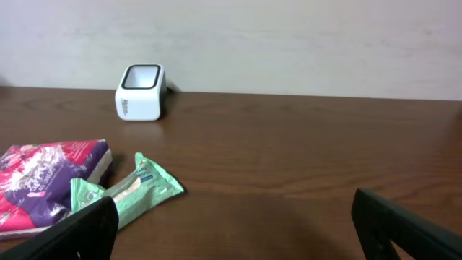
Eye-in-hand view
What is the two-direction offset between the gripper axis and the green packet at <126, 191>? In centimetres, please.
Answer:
left 11.6, then down 10.3
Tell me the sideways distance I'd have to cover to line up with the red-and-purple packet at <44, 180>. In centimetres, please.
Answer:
left 20.5
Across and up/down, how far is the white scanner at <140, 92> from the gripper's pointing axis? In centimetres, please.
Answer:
left 17.3, then down 5.2
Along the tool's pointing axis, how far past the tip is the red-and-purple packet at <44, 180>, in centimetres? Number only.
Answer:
13.6
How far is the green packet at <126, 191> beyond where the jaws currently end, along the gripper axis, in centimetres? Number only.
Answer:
13.8
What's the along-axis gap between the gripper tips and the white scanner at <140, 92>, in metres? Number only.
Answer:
0.366
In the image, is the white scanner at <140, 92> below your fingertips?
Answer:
no
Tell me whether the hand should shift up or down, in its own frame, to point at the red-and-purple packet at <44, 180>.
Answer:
down
